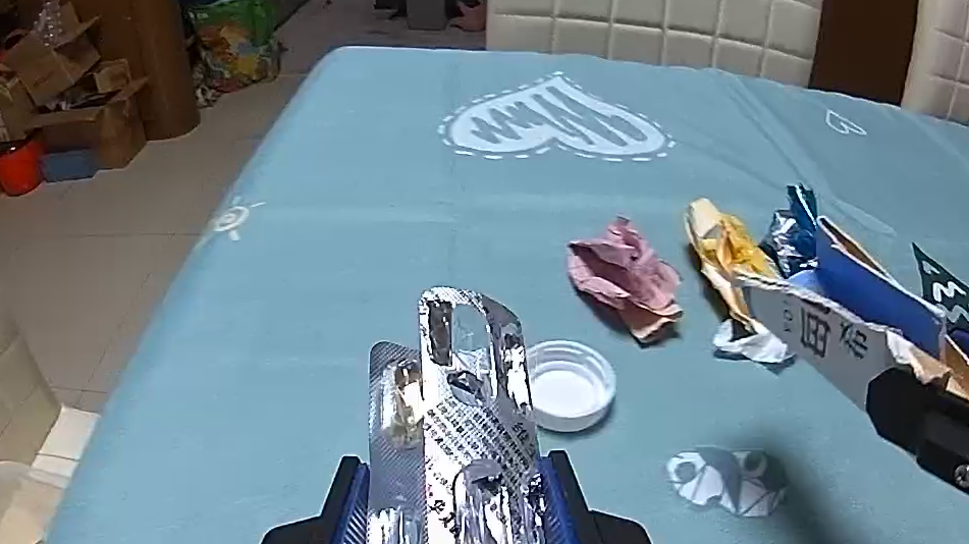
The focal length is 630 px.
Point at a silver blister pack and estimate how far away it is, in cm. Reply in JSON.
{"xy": [455, 491], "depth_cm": 10.1}
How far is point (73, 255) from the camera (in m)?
1.565
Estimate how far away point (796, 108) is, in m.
0.491
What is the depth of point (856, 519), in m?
0.200
